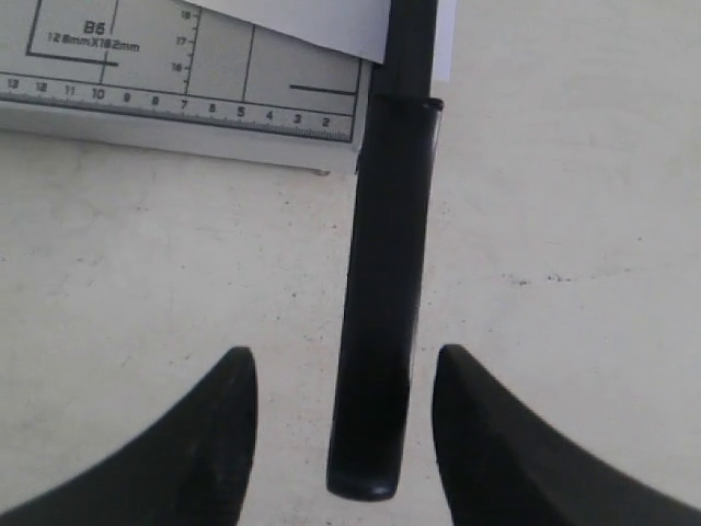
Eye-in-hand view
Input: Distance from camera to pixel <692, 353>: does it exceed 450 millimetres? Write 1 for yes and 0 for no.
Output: 0
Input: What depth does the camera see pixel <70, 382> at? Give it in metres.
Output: Somewhere near 0.216 metres.
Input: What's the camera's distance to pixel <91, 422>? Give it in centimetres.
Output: The camera is 21.4 centimetres from pixel <91, 422>.
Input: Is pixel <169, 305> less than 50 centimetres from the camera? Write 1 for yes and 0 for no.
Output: 1
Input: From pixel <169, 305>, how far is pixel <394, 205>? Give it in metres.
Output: Close to 0.126 metres.
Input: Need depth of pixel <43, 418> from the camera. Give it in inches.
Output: Pixel <43, 418> sits about 8.4 inches away.
